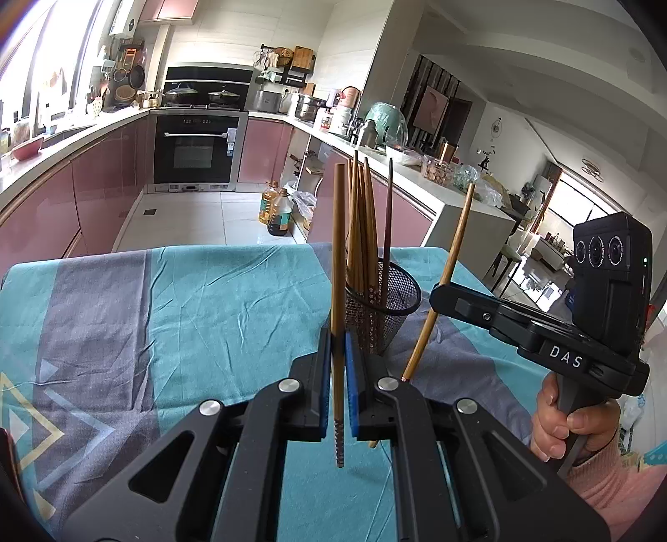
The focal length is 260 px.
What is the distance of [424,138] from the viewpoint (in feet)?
10.66

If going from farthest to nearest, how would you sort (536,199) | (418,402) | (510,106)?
(536,199), (510,106), (418,402)

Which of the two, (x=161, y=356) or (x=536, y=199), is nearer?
(x=161, y=356)

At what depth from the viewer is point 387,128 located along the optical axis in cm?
144.9

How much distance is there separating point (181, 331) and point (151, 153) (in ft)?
7.18

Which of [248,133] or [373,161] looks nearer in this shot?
[373,161]

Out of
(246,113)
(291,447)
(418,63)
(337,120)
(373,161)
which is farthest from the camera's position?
(418,63)

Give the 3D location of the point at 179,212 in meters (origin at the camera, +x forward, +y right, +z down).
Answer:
(1.696, -1.212, -0.441)

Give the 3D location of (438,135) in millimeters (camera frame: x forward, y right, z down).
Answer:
(3341, 1602, -2073)

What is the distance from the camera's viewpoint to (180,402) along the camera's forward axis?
0.17 m

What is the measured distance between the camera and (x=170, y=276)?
0.28 metres

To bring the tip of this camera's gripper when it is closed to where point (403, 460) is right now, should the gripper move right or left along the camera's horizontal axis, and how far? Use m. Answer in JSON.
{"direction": "right", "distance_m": 0.017}

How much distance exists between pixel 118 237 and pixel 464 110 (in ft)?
15.34

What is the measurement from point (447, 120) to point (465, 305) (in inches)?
166.78

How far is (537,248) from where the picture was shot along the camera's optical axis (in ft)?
11.30

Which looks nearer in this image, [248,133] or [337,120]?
[337,120]

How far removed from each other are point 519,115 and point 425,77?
1939 mm

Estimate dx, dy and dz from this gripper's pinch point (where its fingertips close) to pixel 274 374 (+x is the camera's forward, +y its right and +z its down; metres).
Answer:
(0.100, -0.059, 0.068)

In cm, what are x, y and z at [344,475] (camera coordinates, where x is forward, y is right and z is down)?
(16.3, 0.8, 17.3)

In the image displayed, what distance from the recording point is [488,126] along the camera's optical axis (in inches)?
133.21

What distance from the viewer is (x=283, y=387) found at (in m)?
0.07

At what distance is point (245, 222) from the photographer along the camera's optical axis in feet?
6.04

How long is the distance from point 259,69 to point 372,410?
2.83 meters

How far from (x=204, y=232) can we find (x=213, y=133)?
0.91 meters

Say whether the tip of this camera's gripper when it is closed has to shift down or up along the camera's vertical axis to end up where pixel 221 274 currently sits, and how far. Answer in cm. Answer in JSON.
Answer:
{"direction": "up", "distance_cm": 2.9}

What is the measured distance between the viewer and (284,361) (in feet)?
0.81

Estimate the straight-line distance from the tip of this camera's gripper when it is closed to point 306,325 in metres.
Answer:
0.17
